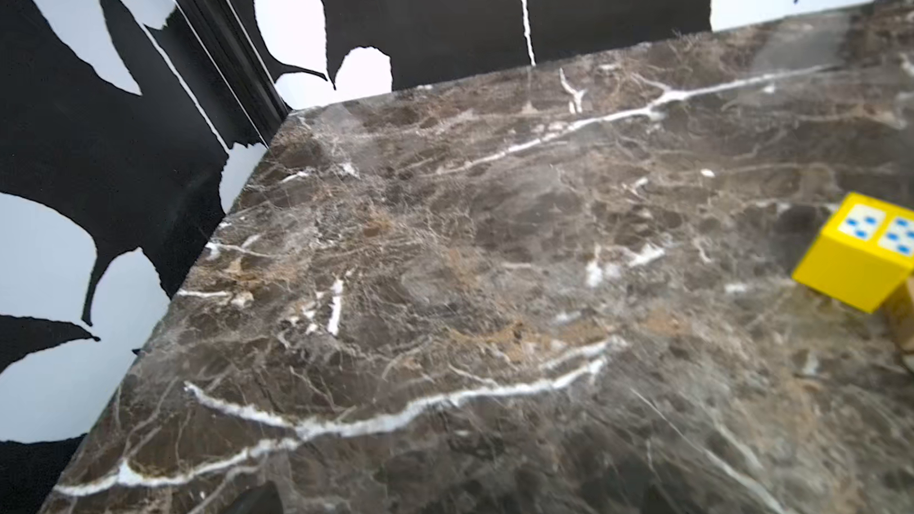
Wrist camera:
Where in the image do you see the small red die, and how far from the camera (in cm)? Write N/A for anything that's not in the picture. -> N/A
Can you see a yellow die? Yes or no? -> yes
